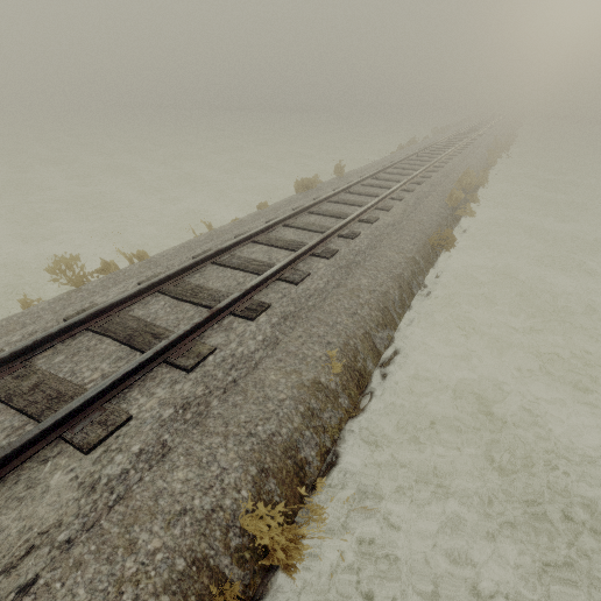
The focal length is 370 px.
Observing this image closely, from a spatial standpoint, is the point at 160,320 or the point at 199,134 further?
the point at 199,134

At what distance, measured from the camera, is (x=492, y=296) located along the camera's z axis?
9.34 meters

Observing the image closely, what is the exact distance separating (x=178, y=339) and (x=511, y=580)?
4.66 metres

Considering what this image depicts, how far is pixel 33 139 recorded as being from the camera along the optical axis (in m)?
31.4

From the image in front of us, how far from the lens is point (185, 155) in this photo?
27.6m

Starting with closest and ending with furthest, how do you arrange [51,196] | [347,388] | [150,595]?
[150,595], [347,388], [51,196]

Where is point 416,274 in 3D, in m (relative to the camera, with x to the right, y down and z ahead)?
(2.66, -0.59, 8.50)

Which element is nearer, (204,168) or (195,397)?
(195,397)

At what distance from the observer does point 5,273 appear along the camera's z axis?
32.3 ft

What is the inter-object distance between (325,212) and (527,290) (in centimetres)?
579

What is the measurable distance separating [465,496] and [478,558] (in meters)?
0.73

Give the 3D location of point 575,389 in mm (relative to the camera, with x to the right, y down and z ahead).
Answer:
(4785, 1551, 6344)

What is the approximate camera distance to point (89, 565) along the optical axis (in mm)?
2917

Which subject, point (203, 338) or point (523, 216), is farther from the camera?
point (523, 216)

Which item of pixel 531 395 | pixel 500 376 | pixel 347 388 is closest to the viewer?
pixel 347 388

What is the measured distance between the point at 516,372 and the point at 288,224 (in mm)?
6238

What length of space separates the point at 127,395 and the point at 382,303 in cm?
447

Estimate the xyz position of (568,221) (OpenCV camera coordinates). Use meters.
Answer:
(10.83, -3.15, 14.95)

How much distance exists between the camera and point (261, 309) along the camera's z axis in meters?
6.02

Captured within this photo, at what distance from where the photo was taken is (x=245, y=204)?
54.3ft

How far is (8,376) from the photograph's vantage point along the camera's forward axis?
4.55 metres
